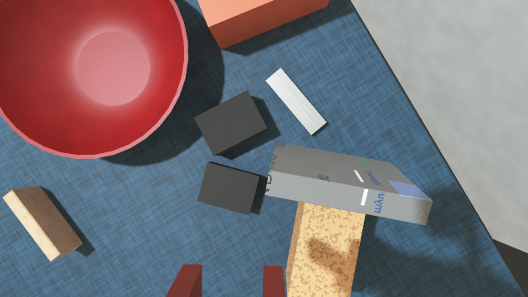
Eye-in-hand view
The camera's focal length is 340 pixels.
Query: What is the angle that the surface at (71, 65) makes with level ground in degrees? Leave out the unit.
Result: 9
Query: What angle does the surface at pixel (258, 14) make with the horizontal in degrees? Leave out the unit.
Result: 90
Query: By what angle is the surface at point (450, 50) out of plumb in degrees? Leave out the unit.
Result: 0
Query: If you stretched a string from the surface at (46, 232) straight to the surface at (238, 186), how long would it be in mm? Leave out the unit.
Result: 163
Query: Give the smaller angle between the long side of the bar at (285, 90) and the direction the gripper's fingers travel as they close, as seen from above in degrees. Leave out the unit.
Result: 49
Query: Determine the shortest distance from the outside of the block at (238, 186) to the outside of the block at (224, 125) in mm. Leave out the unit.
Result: 7
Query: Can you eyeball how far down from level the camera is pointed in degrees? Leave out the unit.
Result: 87
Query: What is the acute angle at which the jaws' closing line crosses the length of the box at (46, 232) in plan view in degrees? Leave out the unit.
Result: 51
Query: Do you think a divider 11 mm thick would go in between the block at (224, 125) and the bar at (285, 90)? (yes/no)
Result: Yes.
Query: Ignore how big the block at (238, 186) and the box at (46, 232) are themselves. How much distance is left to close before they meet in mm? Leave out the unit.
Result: 117
